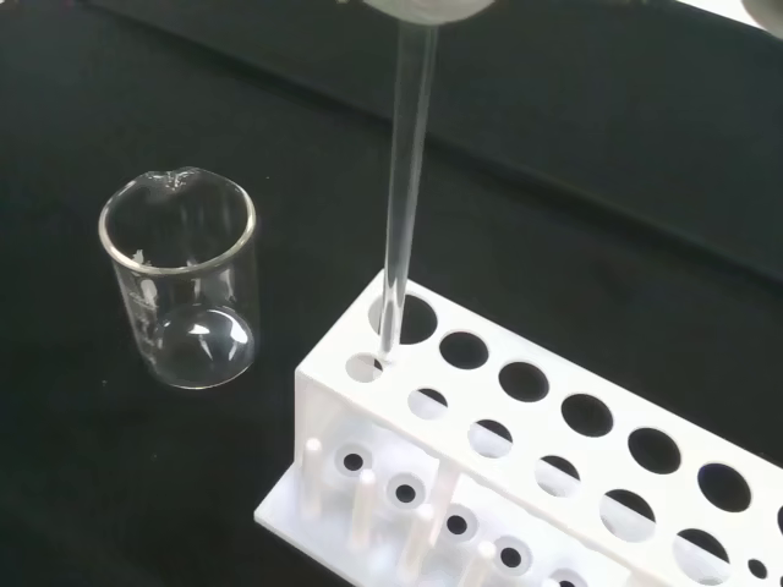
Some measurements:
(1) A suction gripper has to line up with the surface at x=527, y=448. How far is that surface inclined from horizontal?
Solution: ~3 degrees
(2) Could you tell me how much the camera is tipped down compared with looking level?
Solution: ~49 degrees
